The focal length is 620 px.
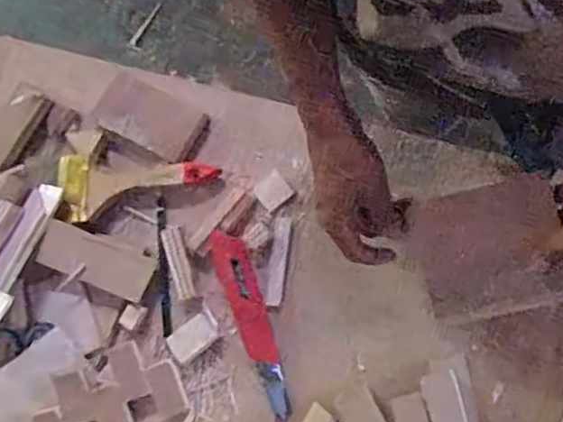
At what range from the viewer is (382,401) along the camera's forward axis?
0.60 meters

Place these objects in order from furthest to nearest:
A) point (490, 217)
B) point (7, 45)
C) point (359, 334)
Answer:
1. point (7, 45)
2. point (359, 334)
3. point (490, 217)

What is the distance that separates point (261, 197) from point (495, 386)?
0.29 metres

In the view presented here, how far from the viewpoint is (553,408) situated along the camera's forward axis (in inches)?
21.99

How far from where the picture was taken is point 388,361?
601mm

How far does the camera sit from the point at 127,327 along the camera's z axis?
65.3cm

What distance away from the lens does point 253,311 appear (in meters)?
0.63

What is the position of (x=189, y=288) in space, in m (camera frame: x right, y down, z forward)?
(-0.084, 0.073, 0.649)

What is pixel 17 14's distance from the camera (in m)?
1.67

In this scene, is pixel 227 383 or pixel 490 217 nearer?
pixel 490 217

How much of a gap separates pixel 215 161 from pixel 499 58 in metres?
0.36

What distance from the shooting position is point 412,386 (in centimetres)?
59.2

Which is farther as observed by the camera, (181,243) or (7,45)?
(7,45)

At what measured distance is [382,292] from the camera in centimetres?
61.4

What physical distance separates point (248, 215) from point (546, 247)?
291 millimetres

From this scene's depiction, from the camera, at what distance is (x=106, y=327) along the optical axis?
0.66 metres

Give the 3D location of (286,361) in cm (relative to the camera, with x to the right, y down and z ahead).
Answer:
(0.9, 14.1, 62.0)

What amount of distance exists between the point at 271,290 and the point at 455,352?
0.614 feet

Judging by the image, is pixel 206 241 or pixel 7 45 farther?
pixel 7 45

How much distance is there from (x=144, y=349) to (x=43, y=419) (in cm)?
10.1

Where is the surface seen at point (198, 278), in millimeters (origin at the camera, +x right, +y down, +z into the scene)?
(-75, 64, 647)

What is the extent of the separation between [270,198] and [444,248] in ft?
0.61

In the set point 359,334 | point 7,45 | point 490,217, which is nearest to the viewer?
point 490,217
